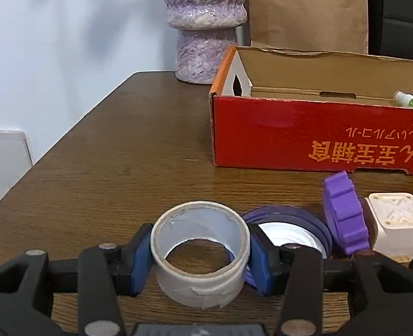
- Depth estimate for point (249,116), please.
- 281 millimetres
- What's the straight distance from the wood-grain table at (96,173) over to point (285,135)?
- 182 millimetres
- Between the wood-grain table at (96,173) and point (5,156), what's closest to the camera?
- the wood-grain table at (96,173)
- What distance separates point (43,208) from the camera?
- 267 millimetres
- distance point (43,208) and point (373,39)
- 535 millimetres
